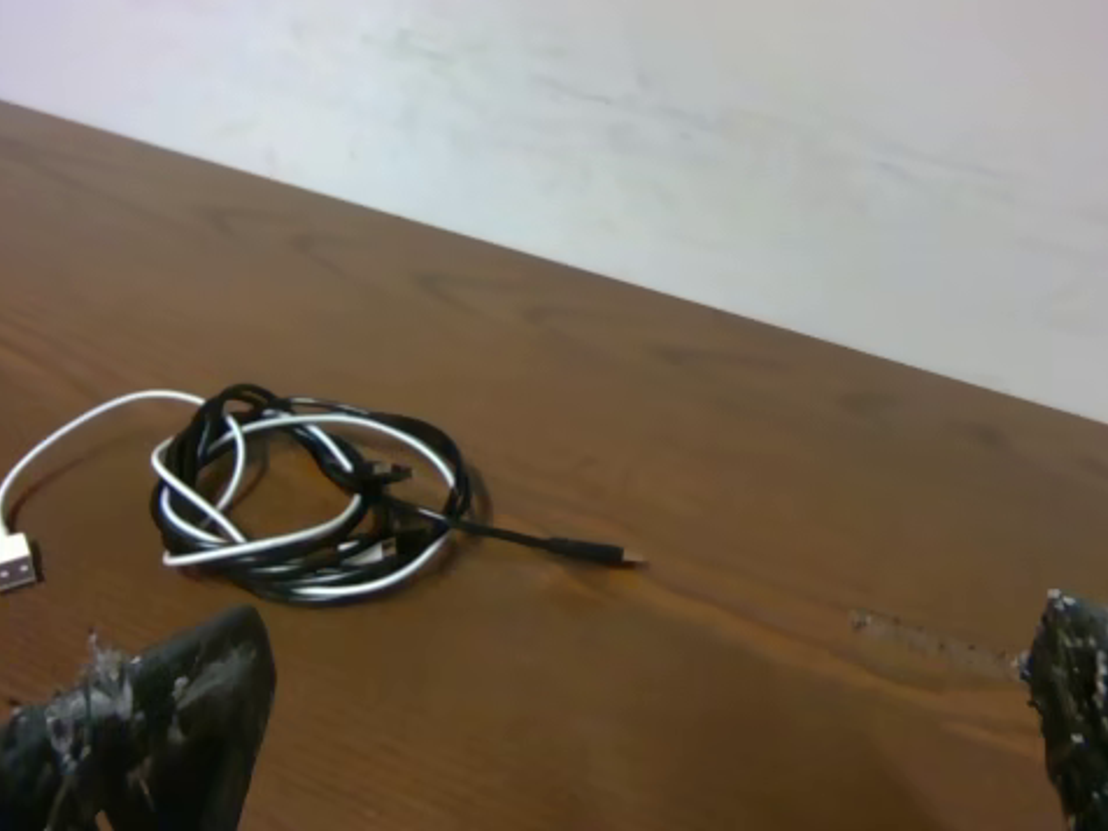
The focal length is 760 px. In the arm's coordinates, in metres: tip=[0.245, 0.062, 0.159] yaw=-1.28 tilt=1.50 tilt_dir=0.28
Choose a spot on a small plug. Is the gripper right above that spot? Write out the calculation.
Small plug: at (8, 550)
Spot straight below the gripper: below the image
Error right in the image ~ -0.224 m
Error up in the image ~ 0.158 m
Image right, in the arm's axes = (cos(yaw), sin(yaw)) = (cos(-1.28), sin(-1.28)) = (0.287, -0.958)
Image up, in the arm's axes = (-sin(yaw), cos(yaw)) = (0.958, 0.287)
Move = error right * image right + error up * image up = -0.224 * (0.287, -0.958) + 0.158 * (0.958, 0.287) = (0.087, 0.260) m
Target = tip + move = (0.245, 0.062) + (0.087, 0.260) = (0.332, 0.322) m
Length of the move = sqrt(0.087**2 + 0.260**2) = 0.274 m
Lined up (within 0.02 m)? 0.274 >= 0.02, so no
